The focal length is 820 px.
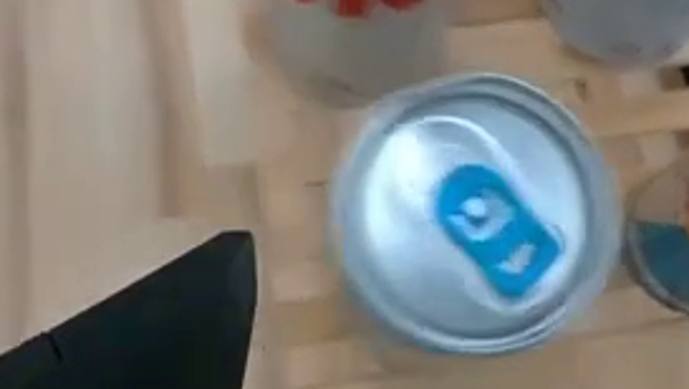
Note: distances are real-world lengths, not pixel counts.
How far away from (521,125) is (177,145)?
343 millimetres

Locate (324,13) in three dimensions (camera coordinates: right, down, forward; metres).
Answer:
(-0.005, -0.052, 0.231)

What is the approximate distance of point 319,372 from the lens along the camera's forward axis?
27.2 cm

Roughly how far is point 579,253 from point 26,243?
37.2 cm

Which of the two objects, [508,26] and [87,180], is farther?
[87,180]

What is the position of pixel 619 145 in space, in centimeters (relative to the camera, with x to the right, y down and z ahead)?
(10.1, -1.8, 29.2)

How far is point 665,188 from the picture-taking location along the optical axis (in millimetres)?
240

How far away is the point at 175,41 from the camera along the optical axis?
1.593 feet

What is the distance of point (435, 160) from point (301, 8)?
10.5 cm

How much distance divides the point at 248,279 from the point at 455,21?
222 mm

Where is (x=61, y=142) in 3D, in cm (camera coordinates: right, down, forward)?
(-15.6, -3.0, 46.8)

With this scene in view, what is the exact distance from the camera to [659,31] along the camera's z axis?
0.267 meters

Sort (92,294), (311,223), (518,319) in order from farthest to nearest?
(92,294), (311,223), (518,319)

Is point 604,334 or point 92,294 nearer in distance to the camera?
point 604,334

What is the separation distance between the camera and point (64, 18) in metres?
0.489

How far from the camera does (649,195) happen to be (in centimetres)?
25.5

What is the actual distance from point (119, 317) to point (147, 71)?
1.369ft

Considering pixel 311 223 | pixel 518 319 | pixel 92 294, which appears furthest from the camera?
pixel 92 294

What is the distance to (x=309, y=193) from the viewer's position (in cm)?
28.8

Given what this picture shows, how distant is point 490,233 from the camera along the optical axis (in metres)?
0.144

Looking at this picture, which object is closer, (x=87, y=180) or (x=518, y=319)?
(x=518, y=319)

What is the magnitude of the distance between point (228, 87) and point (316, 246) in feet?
0.716

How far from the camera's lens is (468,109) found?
0.490 ft
